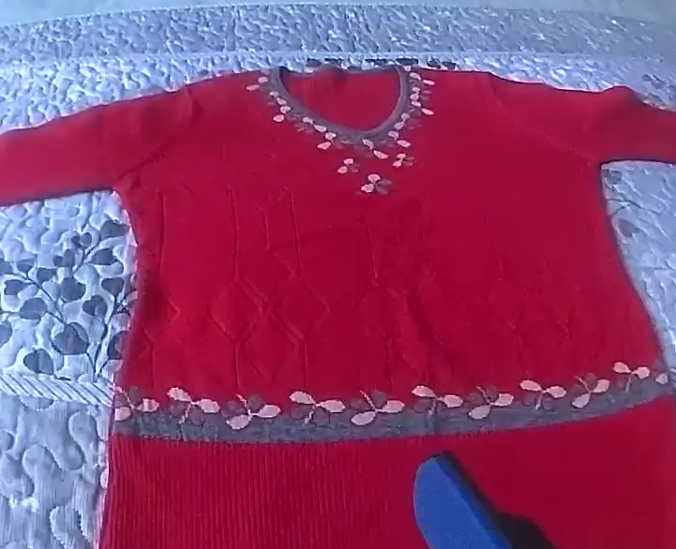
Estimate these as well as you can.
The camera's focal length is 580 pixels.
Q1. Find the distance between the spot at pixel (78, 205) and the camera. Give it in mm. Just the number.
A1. 473

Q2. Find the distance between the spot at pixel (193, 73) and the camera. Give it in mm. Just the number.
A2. 652

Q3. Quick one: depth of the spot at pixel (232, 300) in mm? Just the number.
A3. 407

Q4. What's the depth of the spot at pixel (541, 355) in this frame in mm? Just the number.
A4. 397

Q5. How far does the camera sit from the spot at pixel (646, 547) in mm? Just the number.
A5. 307

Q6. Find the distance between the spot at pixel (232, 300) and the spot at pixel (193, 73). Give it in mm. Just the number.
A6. 372

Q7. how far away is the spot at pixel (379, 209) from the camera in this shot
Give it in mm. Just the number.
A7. 497

